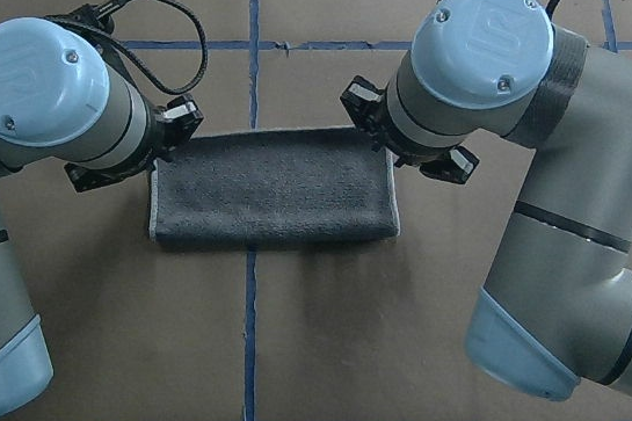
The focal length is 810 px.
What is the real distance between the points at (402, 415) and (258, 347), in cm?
15.0
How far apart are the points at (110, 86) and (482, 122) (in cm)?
24.3
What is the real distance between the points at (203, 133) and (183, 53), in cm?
9.9
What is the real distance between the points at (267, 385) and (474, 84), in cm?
41.6
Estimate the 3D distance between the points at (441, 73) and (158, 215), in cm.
40.9
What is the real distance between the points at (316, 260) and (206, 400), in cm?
17.1
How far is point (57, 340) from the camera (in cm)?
78.7
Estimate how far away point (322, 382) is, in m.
0.771
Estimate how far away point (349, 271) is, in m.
0.812
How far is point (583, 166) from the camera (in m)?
0.496
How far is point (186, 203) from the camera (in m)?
0.822
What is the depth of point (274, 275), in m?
0.807
